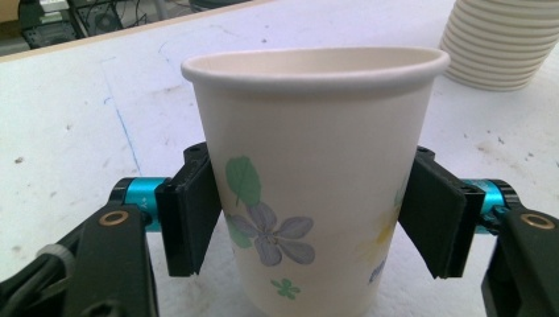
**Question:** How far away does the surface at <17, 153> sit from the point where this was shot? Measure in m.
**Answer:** Close to 0.178 m.

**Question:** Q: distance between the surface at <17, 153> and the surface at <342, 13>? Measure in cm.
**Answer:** About 31.9 cm.

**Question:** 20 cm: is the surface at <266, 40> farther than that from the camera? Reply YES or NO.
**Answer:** YES

